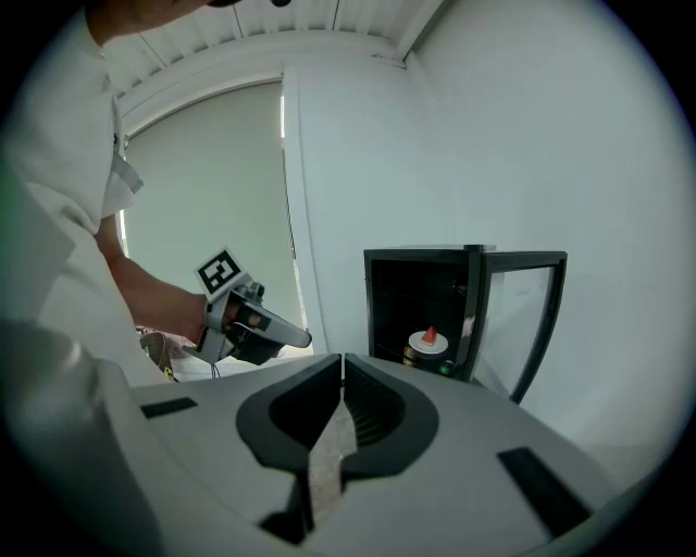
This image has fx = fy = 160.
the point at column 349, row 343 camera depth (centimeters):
113.1
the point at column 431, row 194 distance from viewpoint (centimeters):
99.8
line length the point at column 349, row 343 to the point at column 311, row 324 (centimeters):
31.2
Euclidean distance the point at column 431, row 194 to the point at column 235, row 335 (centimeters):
126.6
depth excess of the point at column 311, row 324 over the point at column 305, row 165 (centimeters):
19.5
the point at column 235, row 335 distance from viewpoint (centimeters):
19.5
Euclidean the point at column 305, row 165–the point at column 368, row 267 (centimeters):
74.4
